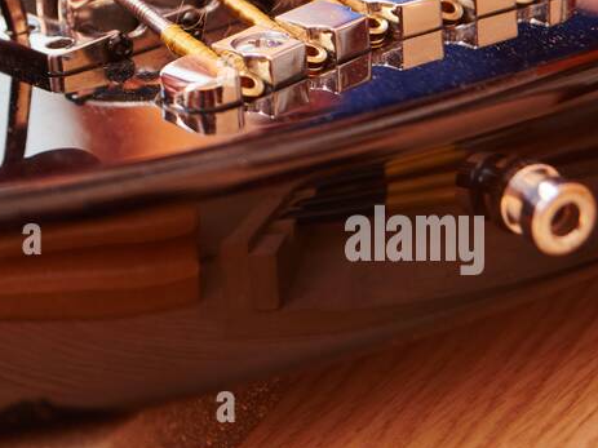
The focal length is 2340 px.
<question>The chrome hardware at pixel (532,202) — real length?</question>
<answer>2.6 centimeters</answer>
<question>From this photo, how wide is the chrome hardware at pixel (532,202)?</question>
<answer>1.4 centimeters</answer>
